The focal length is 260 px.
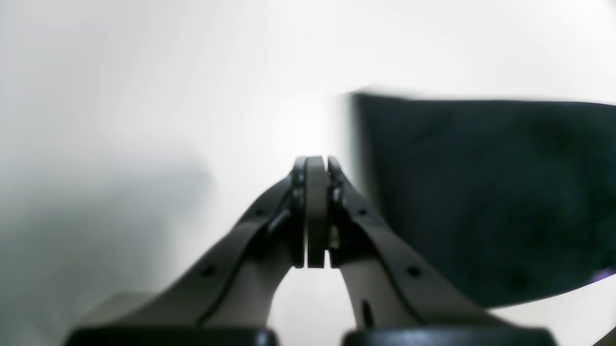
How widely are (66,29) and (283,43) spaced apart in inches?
5.44

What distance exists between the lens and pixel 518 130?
0.819 ft

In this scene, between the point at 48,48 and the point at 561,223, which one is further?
the point at 561,223

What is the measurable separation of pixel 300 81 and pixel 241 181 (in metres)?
0.085

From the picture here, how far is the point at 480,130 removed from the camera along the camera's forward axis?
0.779 feet

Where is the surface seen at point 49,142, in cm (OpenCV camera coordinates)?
(-15.6, -2.0, 15.2)

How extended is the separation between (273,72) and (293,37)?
0.113ft

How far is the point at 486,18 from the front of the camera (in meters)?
0.253

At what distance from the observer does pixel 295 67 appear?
0.195 metres

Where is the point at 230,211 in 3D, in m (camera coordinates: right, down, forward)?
(-0.054, 0.024, 0.172)

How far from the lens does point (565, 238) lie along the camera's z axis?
24.8 centimetres

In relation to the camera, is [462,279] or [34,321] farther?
[462,279]

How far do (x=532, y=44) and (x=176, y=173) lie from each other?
1.175 ft

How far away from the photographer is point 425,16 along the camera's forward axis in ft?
0.768

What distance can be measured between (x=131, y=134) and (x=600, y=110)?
17.86 inches

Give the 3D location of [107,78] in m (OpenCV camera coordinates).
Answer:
(-0.130, -0.062, 0.164)

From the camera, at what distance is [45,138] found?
15.2 centimetres

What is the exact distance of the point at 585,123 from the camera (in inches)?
10.83

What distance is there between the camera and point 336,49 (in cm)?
20.7

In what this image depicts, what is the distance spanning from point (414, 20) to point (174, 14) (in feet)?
0.637
